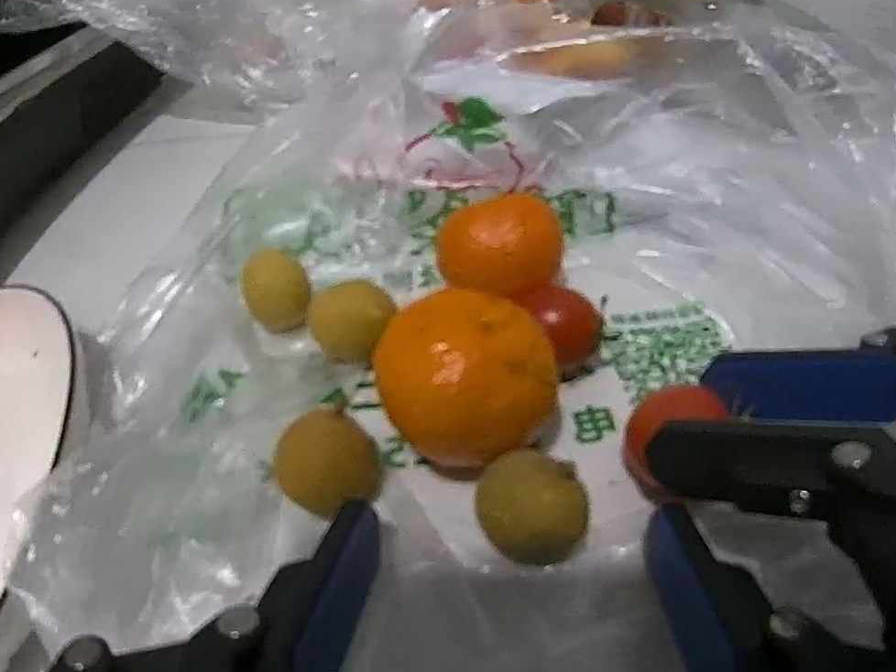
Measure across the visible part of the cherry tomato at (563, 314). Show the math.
True size ~ 2.5 cm
Opposite edges: (543, 285), (591, 356)
Apparent size = sqrt((591 - 543)**2 + (356 - 285)**2) = 86 px
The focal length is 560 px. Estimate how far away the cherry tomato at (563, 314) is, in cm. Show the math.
Distance from the camera = focal length * true size / apparent size = 560 * 2.5 / 86 = 16.3 cm
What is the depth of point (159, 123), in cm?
32.7
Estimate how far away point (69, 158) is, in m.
0.28
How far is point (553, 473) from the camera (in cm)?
11.9
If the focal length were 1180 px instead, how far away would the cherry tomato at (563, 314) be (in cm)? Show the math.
Distance from the camera = focal length * true size / apparent size = 1180 * 2.5 / 86 = 34.3 cm
